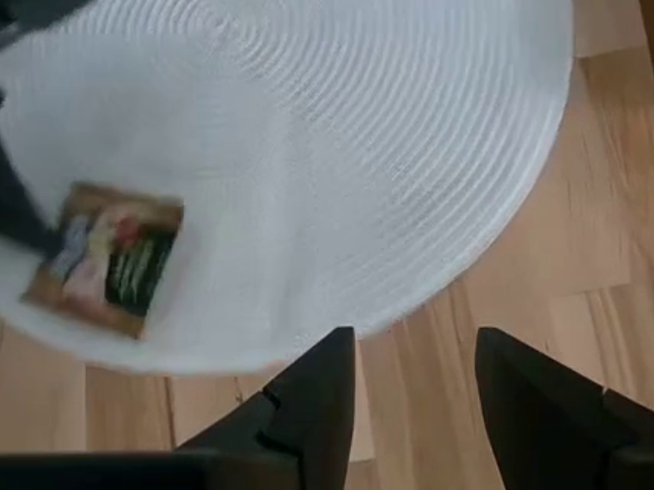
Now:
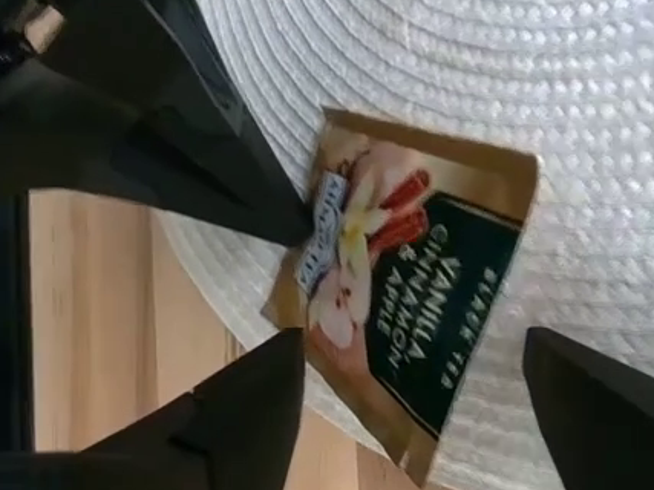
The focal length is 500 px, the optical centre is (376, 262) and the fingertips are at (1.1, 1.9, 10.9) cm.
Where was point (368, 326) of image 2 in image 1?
[107, 281]
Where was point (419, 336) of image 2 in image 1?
[135, 278]
